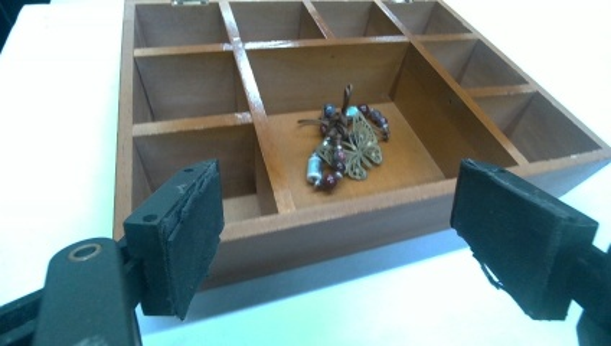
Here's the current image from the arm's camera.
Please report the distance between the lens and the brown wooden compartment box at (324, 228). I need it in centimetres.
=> approximately 13 centimetres
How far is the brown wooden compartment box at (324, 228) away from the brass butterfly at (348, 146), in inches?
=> approximately 3 inches
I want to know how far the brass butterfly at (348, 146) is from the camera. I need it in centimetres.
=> approximately 21 centimetres
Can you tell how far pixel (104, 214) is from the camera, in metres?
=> approximately 0.17 metres
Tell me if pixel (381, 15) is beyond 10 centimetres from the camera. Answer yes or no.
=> yes
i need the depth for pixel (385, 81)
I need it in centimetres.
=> approximately 24 centimetres
